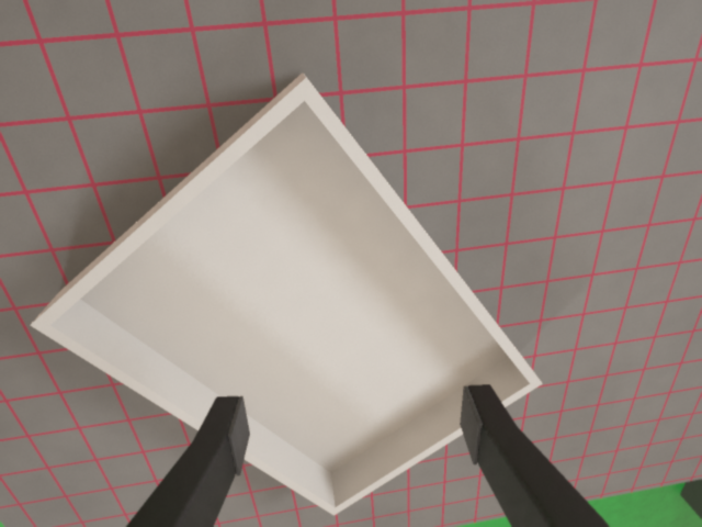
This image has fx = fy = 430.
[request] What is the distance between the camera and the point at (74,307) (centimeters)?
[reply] 20.3
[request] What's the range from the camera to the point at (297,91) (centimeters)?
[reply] 15.7
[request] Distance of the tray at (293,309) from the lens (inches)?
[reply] 9.1
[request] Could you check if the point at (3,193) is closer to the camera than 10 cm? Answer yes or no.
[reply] no
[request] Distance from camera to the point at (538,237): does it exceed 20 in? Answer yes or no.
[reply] no
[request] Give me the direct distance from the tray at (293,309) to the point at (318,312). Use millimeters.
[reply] 14
